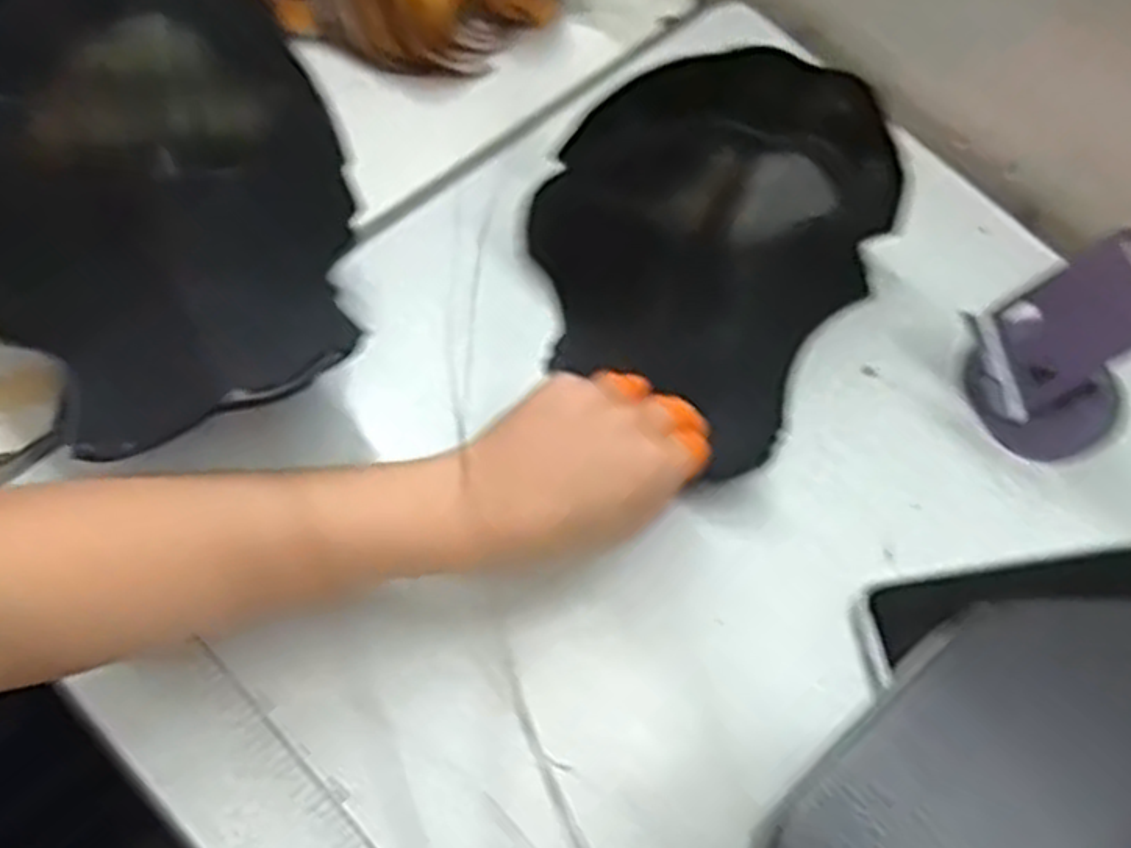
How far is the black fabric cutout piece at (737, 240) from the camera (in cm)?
52.1
